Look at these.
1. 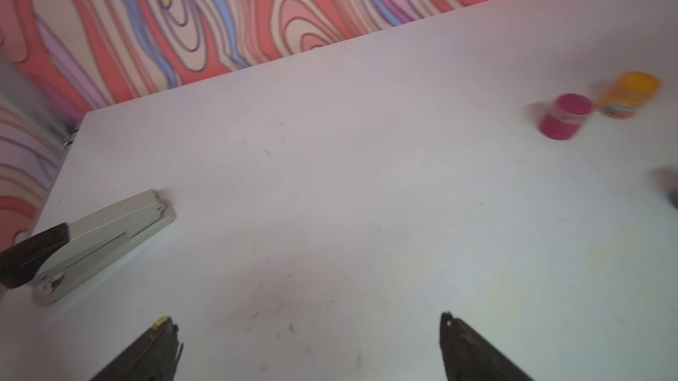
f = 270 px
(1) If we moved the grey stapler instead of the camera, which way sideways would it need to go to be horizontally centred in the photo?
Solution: right
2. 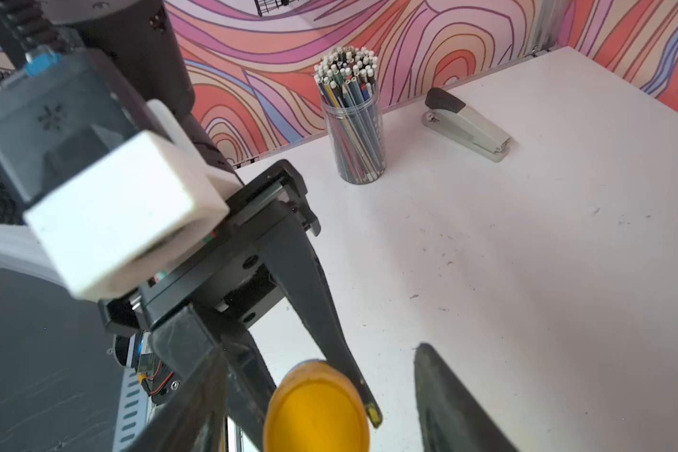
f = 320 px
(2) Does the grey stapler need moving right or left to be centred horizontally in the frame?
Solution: left
